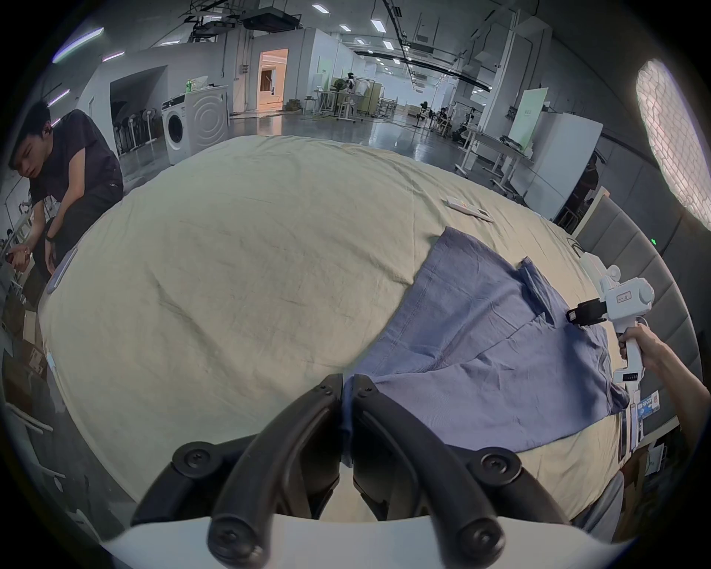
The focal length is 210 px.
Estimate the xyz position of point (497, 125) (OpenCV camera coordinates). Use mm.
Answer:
(3538, -3978, 3417)

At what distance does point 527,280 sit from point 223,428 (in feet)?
1.735

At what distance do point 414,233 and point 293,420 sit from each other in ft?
1.238

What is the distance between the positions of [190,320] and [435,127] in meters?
7.410

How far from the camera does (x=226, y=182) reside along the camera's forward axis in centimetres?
43.1

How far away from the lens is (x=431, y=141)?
4.035 meters

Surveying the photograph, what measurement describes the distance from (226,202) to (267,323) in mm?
317

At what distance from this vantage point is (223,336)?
0.200 m

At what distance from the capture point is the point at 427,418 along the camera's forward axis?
178 mm

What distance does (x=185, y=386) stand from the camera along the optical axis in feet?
0.506

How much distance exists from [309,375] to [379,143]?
3770mm

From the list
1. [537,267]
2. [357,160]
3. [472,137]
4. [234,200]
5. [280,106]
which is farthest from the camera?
[280,106]

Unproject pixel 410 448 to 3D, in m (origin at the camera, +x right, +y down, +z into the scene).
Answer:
(0.017, 0.050, 0.051)

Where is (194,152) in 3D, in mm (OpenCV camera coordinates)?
(-1680, -1393, 1470)

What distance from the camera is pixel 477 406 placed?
18.9 cm

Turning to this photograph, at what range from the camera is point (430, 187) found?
57.4 cm

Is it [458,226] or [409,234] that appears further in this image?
[458,226]

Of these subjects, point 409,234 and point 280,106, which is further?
point 280,106

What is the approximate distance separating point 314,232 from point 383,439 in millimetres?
322

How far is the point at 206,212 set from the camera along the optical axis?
0.339m

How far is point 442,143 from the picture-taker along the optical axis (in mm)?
4206

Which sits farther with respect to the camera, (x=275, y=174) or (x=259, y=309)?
(x=275, y=174)

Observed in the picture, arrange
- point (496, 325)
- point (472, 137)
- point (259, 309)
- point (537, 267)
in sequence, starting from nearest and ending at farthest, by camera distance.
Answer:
point (259, 309), point (496, 325), point (537, 267), point (472, 137)
